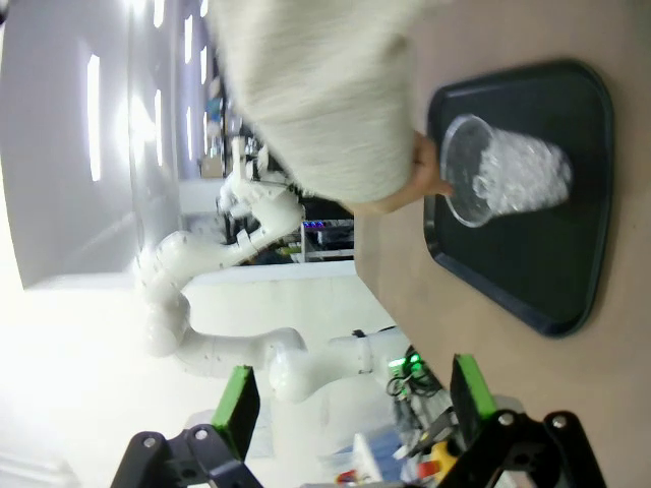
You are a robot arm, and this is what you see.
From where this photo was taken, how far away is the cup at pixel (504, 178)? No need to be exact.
26 cm
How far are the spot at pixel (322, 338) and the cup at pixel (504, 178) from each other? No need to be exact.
187 cm
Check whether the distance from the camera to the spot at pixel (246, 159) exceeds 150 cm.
Nope
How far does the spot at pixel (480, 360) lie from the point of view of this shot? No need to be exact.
46 cm
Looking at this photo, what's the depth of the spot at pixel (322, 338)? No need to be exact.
204 cm
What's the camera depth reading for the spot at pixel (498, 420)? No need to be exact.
9 cm
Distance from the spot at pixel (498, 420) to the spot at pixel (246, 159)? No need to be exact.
60 cm
